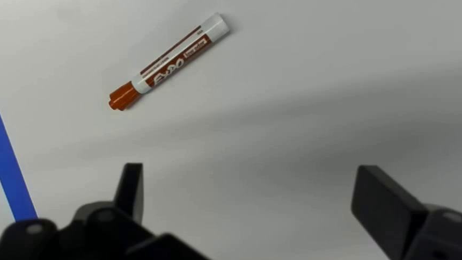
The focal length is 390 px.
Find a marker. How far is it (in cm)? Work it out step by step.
Position in the image: (205, 36)
Edges: (110, 107), (224, 21)
Apparent size = sqrt((224 - 110)**2 + (107 - 21)**2) = 143 px
Physical size ~ 12.0 cm
Distance from the camera = focal length * physical size / apparent size = 390 * 12.0 / 143 = 32.7 cm
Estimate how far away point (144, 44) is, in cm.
33.9
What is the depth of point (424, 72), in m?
0.34
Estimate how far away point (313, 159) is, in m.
0.36
